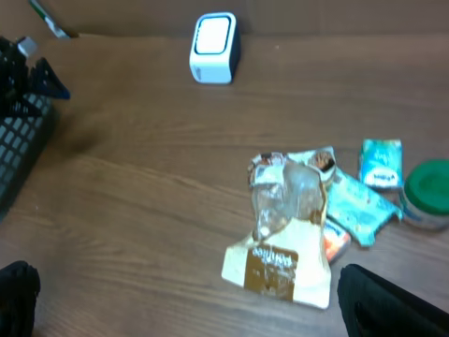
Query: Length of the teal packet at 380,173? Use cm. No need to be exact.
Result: 8 centimetres
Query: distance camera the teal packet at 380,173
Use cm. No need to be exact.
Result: 44 centimetres
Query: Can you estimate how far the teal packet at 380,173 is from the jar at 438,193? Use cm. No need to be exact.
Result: 9 centimetres
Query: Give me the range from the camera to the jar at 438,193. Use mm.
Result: 352 millimetres
